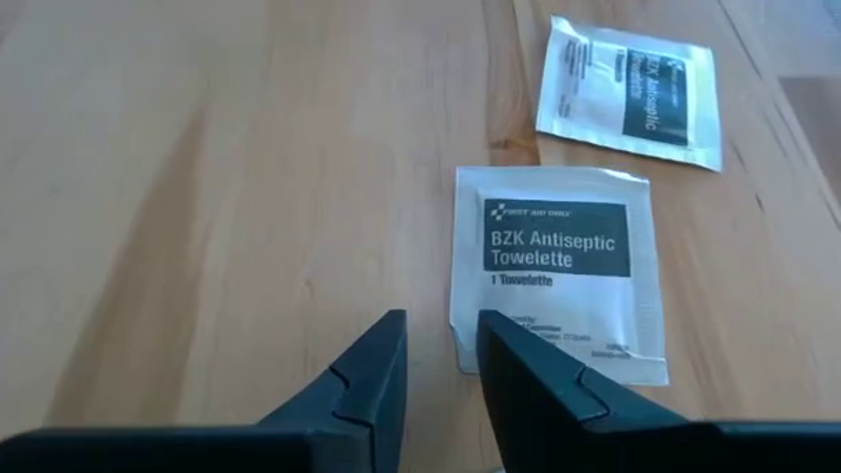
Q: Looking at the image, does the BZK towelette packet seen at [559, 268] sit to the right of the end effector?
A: Yes
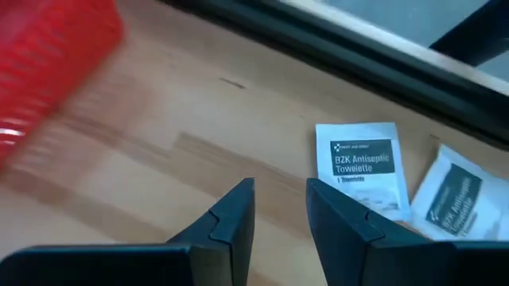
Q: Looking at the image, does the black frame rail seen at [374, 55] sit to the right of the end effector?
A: Yes
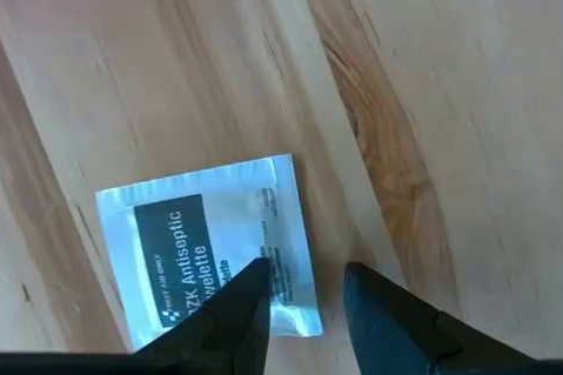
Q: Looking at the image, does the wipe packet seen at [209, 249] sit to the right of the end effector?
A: No
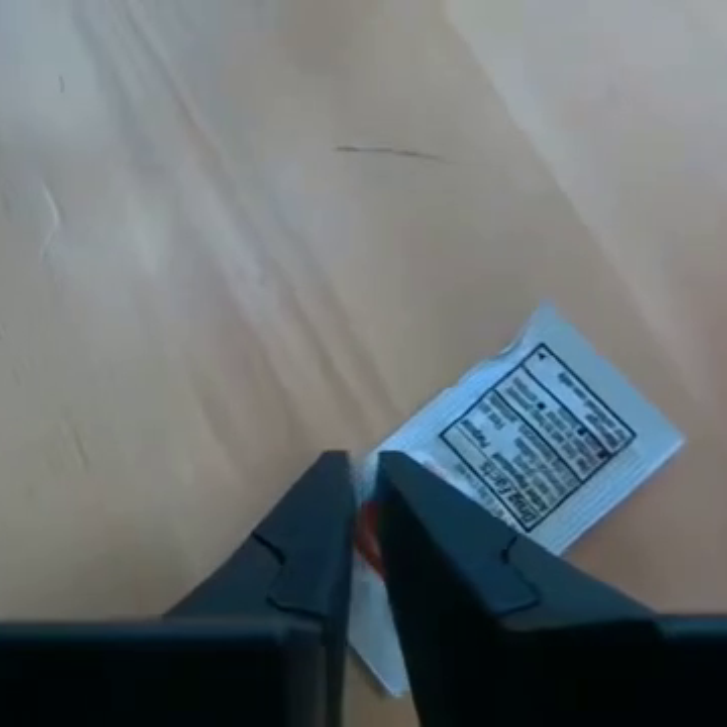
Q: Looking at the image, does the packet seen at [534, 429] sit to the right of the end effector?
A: Yes
